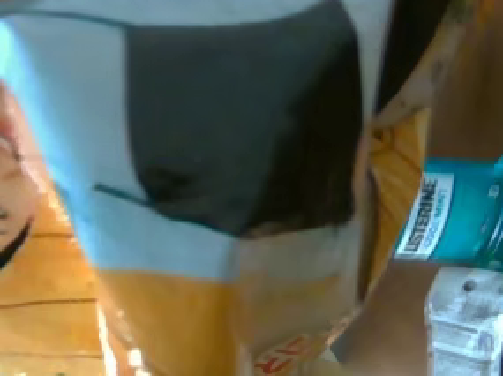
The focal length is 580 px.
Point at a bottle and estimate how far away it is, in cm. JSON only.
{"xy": [484, 209], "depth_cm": 36.2}
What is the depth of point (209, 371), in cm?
6.1
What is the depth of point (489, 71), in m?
0.441
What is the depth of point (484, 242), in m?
0.374
